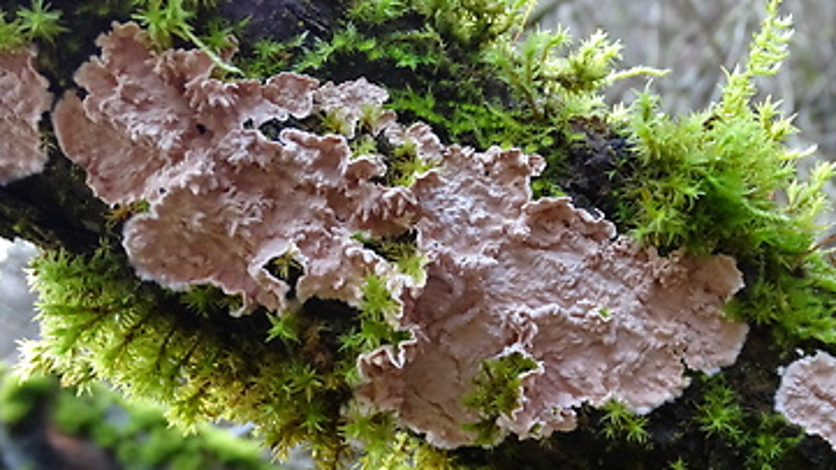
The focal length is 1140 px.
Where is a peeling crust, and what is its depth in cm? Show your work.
Location: (452, 218)
Endpoints: (59, 107), (712, 371)
Size in pixels = √((712 - 59)² + (371 - 107)²) = 704 px
Actual size ≈ 10.5 cm
Depth = focal length × actual size / size in pixels = 1140 × 10.5 / 704 = 17.0 cm
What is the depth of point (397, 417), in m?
0.172
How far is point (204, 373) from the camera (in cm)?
17.8
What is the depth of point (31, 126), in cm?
17.1
